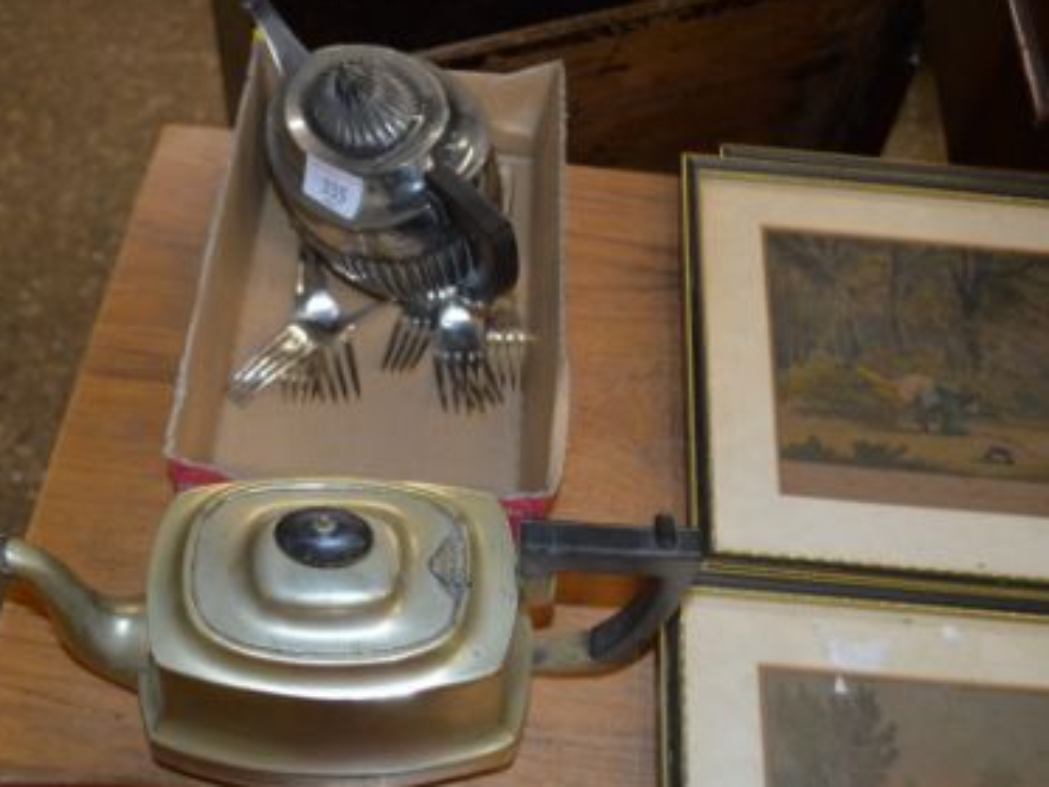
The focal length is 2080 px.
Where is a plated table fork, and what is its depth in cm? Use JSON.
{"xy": [305, 347], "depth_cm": 101.9}
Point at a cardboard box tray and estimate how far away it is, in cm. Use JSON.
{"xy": [386, 400], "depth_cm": 100.7}
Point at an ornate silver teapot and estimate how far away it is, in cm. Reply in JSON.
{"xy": [386, 170], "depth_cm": 97.3}
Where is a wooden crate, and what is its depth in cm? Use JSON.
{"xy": [628, 37], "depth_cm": 119.6}
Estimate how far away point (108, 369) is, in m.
1.009
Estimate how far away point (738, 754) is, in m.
0.883
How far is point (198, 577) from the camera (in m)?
0.817
